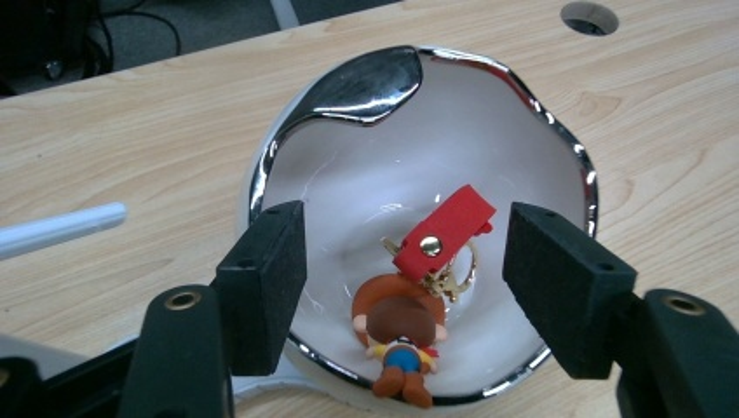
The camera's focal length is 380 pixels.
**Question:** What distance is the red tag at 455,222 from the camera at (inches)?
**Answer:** 5.5

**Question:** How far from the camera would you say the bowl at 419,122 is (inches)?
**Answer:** 6.7

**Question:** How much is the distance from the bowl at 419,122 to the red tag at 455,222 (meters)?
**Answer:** 0.054

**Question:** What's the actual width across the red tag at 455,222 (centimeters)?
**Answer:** 1.6

